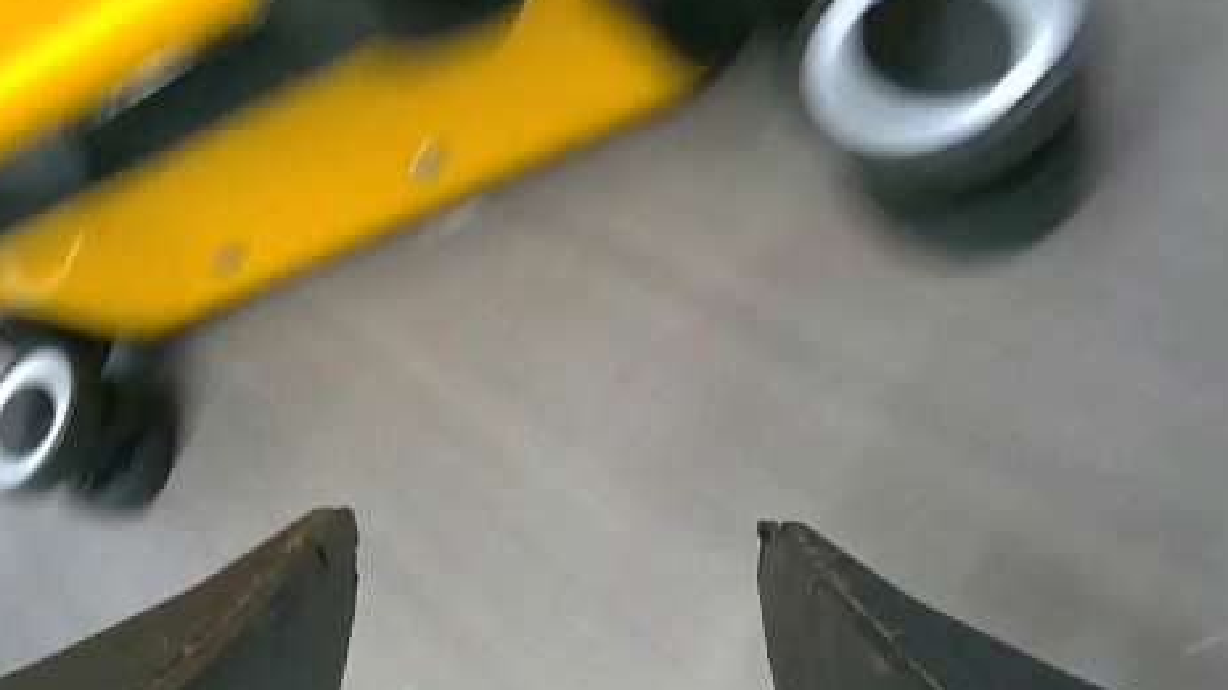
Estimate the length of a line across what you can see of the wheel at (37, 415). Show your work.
Physical span ≈ 5.2 cm
Endpoints: (37, 345), (37, 490)
Apparent span = 490 - 345 = 145 px
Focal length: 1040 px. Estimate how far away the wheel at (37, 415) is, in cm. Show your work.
Distance from the camera = focal length · physical span / apparent span = 1040 · 5.2 / 145 = 37.3 cm
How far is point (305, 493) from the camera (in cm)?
33.0
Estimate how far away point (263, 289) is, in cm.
36.8
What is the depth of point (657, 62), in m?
0.25
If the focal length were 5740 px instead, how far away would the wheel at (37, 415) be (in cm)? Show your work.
Distance from the camera = focal length · physical span / apparent span = 5740 · 5.2 / 145 = 205.8 cm
